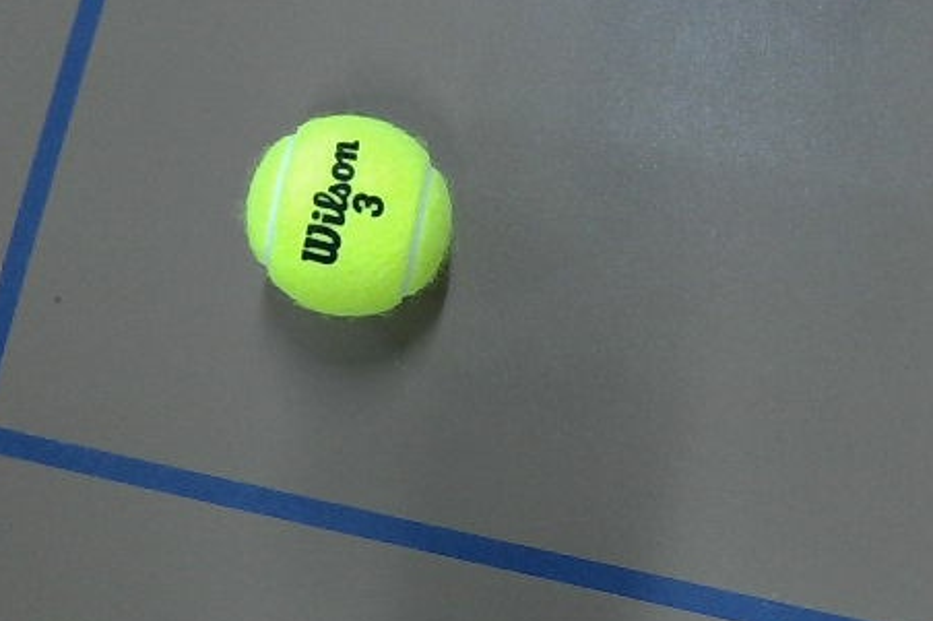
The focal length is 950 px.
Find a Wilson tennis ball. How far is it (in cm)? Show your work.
Location: (347, 211)
Edge pixels: (246, 215), (451, 215)
Size in pixels = 451 − 246 = 205 px
Physical size ≈ 6.7 cm
Distance = focal length × physical size / size in pixels = 950 × 6.7 / 205 = 31.0 cm
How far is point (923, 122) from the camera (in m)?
0.357
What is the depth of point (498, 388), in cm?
35.5
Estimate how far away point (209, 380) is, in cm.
36.2
